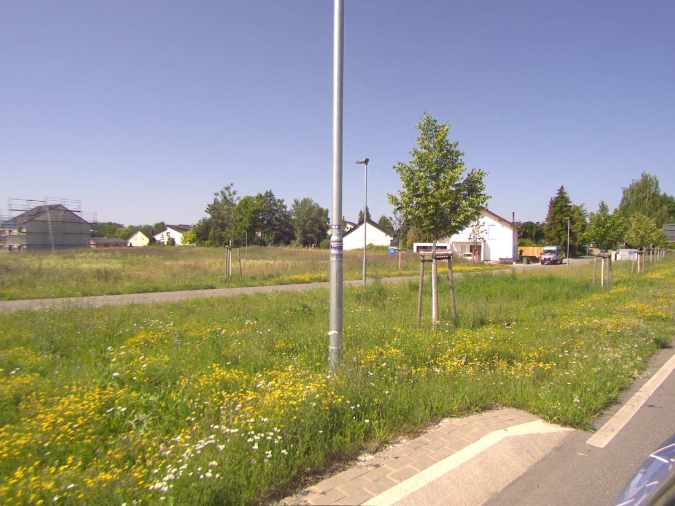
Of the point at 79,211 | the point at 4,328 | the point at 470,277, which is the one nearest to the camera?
the point at 4,328

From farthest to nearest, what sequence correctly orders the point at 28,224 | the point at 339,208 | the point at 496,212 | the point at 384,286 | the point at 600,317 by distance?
the point at 28,224
the point at 496,212
the point at 384,286
the point at 600,317
the point at 339,208

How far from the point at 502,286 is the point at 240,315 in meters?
14.2

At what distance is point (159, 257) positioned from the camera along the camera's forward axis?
51025 millimetres

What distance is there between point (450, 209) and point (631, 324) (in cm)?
380

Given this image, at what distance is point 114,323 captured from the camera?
24.4ft

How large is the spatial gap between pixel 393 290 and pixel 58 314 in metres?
11.3

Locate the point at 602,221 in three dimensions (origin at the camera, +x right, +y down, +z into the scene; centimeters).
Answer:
(1236, -143, 1986)

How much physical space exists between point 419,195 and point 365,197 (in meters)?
7.89

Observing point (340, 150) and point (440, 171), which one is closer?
point (340, 150)

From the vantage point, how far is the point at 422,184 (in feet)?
29.4

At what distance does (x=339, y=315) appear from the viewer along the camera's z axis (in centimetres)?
1068

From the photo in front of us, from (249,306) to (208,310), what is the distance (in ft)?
3.41

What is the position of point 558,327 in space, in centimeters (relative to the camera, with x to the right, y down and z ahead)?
(433, 140, 834)

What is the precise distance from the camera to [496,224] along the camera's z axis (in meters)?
64.9

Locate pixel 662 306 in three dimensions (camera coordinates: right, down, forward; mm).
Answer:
(7284, 1154, 9584)

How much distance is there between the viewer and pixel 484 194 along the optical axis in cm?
899

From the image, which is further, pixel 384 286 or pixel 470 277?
pixel 470 277

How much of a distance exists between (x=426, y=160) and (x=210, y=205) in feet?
45.2

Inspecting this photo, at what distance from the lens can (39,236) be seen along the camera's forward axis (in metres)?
71.5

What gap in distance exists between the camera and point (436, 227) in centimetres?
918

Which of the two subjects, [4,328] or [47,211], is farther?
[47,211]

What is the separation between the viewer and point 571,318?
355 inches
